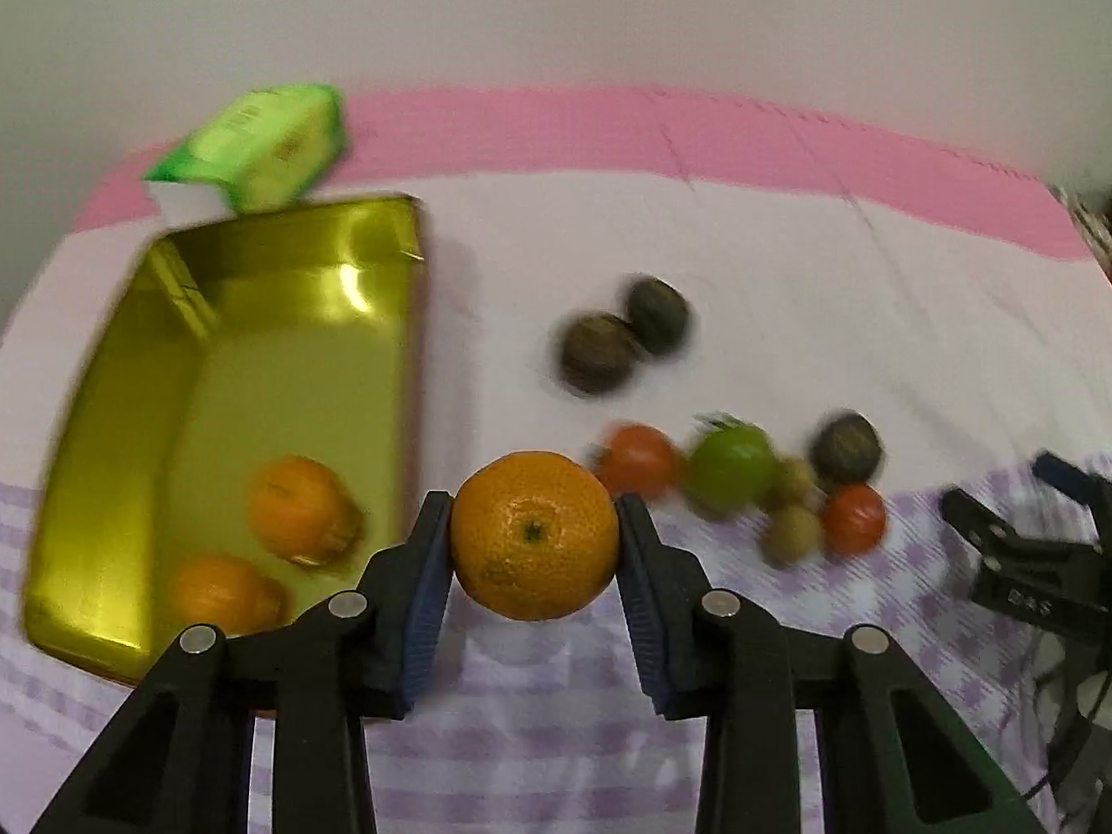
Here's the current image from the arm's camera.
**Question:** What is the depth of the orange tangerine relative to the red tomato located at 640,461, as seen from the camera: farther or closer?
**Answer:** Closer.

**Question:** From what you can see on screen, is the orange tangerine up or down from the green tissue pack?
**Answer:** Down.

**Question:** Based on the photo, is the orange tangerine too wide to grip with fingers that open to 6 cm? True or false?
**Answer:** False.

